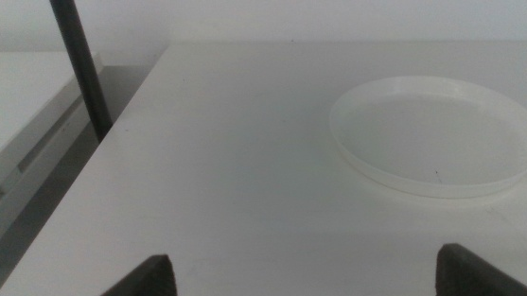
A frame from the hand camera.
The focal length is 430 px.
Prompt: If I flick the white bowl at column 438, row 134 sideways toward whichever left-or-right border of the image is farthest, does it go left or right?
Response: Left

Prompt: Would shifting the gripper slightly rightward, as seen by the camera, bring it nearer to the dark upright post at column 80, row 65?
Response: No

